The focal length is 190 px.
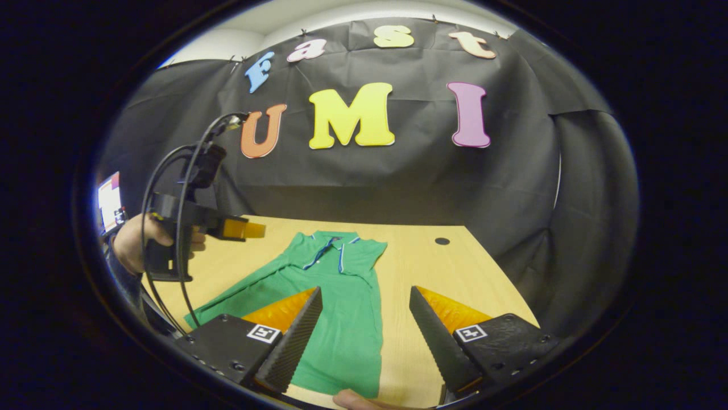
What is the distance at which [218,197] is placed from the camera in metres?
0.85

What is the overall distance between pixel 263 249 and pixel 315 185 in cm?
35.3

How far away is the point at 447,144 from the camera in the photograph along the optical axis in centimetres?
56.9

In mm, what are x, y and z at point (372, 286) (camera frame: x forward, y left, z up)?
(385, -17, -196)

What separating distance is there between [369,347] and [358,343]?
2.2 cm

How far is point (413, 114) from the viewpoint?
0.56m

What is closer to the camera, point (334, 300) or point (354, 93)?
point (334, 300)

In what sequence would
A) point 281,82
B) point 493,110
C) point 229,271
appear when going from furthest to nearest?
1. point 281,82
2. point 493,110
3. point 229,271

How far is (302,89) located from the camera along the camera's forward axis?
62.1 cm

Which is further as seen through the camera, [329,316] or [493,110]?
[493,110]

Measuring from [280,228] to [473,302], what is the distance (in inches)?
28.77

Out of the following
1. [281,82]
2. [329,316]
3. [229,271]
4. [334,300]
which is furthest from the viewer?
[281,82]

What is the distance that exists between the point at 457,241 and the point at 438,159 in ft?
1.10

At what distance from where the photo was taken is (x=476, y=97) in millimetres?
470

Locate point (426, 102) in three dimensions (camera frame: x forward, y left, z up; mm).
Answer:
(539, -227, 452)

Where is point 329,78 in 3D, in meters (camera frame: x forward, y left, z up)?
(0.589, 0.155, 0.652)

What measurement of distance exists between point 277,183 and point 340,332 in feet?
2.35

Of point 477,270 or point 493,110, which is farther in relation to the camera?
point 493,110

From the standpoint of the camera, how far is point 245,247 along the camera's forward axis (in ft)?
1.73

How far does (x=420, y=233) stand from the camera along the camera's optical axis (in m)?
0.66

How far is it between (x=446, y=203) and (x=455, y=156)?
206mm

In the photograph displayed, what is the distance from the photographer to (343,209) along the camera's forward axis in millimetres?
751

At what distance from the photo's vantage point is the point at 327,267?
0.45 m
